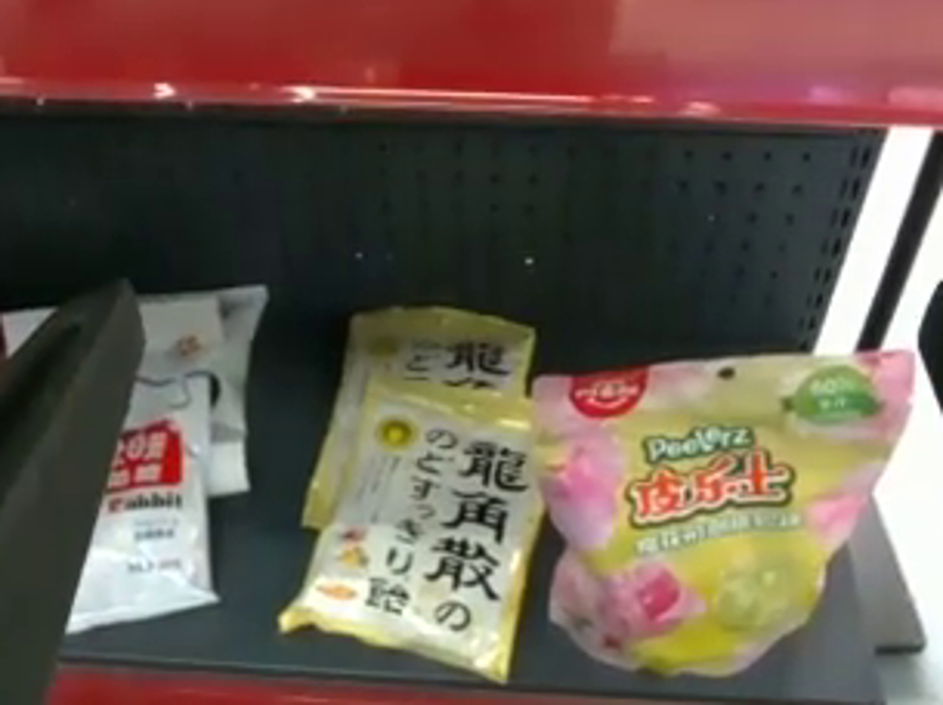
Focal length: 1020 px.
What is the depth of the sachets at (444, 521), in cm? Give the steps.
Physical span ≈ 12.4 cm
Edge pixels: (335, 496), (534, 543)
Span in pixels = √((534 - 335)² + (543 - 496)²) = 204 px
Depth = focal length · physical span / span in pixels = 1020 · 12.4 / 204 = 62.0 cm
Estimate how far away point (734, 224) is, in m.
0.70
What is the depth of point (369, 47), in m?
0.26
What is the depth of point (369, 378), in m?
0.69
